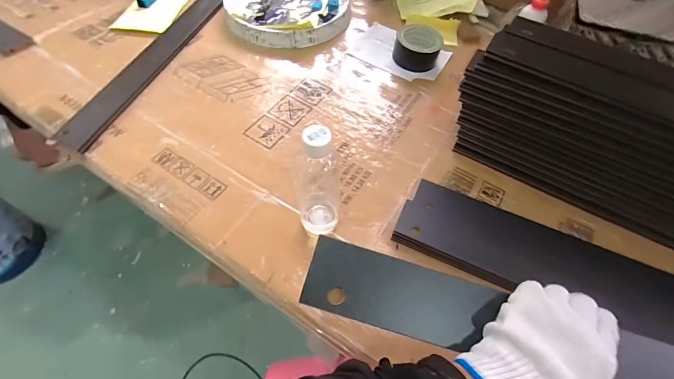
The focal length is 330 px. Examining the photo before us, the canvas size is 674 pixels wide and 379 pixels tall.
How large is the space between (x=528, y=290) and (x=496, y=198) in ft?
0.949

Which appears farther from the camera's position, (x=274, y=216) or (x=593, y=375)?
(x=274, y=216)

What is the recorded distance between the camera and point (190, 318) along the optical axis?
1.160 metres

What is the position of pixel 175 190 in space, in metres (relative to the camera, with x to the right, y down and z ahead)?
(-0.252, 0.002, 0.516)

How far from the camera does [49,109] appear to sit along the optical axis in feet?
1.922

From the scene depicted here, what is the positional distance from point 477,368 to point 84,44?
0.875 m

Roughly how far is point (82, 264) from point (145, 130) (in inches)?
38.14

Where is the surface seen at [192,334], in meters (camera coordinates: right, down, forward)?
(-0.499, 0.501, 1.142)

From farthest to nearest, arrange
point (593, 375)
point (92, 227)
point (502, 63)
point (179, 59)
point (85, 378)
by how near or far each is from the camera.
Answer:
1. point (92, 227)
2. point (85, 378)
3. point (179, 59)
4. point (502, 63)
5. point (593, 375)

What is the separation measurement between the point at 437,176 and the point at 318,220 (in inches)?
8.87

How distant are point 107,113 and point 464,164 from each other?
639mm

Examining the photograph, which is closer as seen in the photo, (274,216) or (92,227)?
(274,216)

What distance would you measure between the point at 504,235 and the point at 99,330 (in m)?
1.278

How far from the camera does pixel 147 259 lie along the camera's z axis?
4.085 ft

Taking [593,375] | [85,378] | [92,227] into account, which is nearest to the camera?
[593,375]

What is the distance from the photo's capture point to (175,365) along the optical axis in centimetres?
109.3

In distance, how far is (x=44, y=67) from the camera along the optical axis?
25.20 inches

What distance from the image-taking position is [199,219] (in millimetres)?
497

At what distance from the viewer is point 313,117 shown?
61.9cm

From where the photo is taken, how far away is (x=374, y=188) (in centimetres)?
54.4

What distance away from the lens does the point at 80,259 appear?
123.1cm

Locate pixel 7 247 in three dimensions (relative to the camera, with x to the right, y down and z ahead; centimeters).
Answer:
(-109.3, 19.1, 109.6)

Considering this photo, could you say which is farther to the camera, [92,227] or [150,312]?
[92,227]
